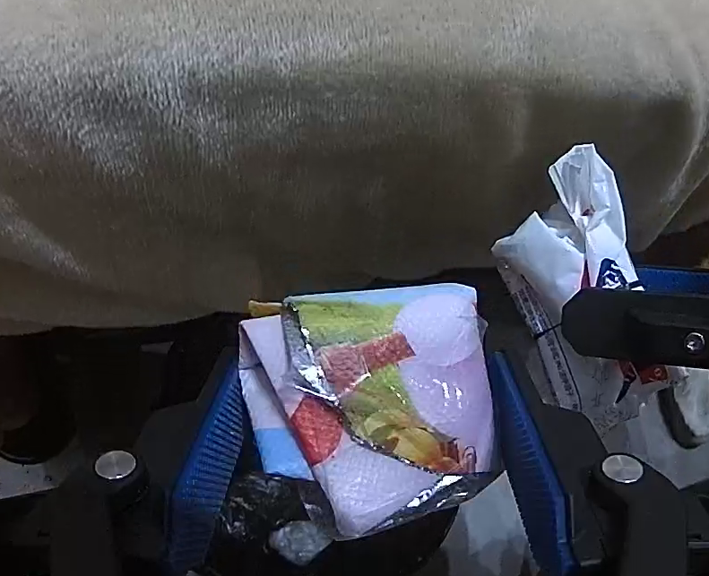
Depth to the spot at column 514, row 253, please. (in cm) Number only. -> 15.8
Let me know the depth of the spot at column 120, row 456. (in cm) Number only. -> 7.8
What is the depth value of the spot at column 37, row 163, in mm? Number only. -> 112
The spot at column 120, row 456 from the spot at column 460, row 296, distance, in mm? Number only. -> 70
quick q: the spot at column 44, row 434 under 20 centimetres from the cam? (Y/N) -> N
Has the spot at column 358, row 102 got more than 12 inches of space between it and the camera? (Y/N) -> N
